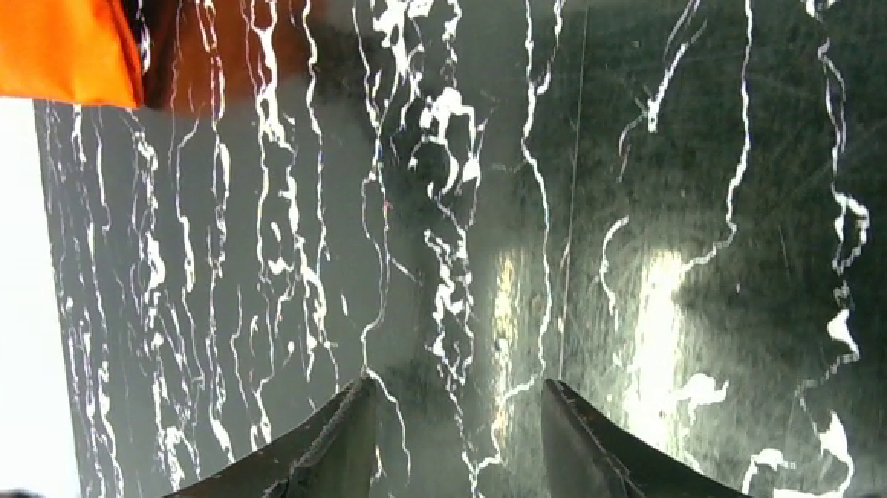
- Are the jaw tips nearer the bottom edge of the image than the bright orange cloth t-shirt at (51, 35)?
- yes
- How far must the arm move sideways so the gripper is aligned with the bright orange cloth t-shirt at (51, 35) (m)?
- left by 0.271 m
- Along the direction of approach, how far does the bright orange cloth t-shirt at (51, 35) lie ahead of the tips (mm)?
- about 317 mm
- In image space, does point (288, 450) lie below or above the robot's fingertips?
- below
